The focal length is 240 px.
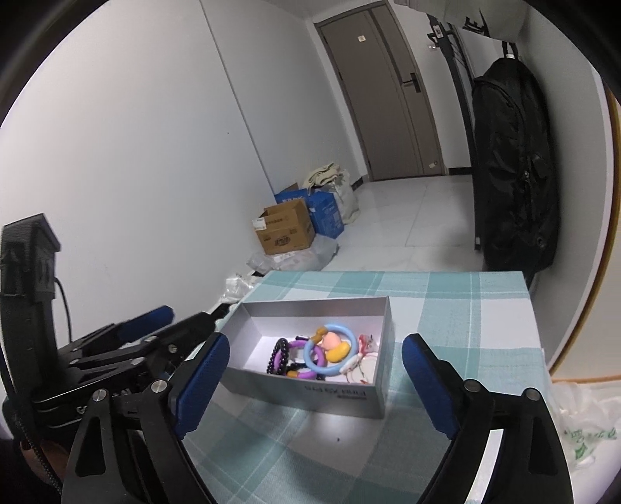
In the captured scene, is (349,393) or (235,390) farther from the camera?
(235,390)

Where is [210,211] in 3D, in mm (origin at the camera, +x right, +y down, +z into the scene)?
(-517, -283, 1057)

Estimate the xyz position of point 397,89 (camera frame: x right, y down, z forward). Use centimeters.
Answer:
(76.7, -171.7, 170.7)

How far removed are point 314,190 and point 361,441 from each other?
149.0cm

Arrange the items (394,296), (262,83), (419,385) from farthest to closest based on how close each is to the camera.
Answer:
(262,83), (394,296), (419,385)

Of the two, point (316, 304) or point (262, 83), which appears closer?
point (316, 304)

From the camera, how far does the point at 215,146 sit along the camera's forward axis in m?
1.02

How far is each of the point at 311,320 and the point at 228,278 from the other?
38.87 inches

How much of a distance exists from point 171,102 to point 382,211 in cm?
152.1

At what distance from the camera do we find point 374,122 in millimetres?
2052

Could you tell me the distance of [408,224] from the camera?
4.541 ft

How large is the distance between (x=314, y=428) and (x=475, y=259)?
1029 mm

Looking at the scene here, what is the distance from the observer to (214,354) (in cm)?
8.9

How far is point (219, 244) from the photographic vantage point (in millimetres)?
1110

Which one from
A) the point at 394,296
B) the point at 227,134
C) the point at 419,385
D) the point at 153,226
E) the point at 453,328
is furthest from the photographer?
the point at 227,134

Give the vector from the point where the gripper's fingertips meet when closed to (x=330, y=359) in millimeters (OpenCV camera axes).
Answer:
(13, 56, 105)

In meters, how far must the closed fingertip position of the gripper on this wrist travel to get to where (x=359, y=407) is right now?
0.09

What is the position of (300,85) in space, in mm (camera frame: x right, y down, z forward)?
(-136, -1513, 1543)

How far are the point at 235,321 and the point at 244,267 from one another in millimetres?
1021

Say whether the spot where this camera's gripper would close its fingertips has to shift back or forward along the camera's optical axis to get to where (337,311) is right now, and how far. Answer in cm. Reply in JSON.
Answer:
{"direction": "forward", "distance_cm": 11.4}

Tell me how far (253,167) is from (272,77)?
793mm

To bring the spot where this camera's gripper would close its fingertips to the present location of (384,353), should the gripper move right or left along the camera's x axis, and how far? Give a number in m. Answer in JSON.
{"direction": "right", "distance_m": 0.053}

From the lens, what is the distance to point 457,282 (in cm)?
27.7

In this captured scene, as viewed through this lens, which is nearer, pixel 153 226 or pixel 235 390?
pixel 235 390

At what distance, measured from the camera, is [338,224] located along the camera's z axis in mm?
1511

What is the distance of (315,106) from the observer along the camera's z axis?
1.73 meters

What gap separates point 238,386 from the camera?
0.716 feet
